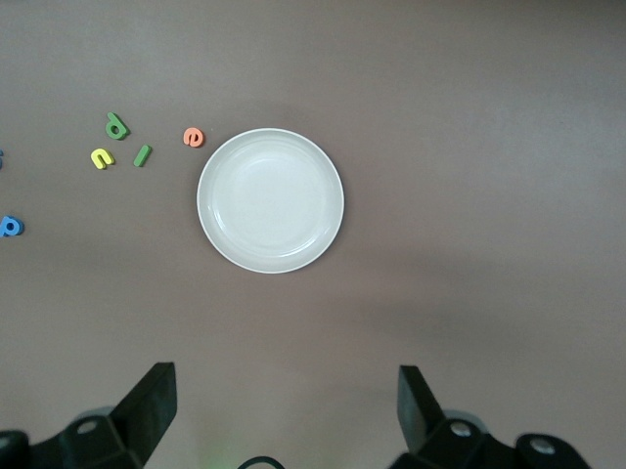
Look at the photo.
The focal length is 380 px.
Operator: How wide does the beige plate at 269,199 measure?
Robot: I'd estimate 20.1 centimetres.
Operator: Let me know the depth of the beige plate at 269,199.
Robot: Roughly 53.2 centimetres from the viewpoint.
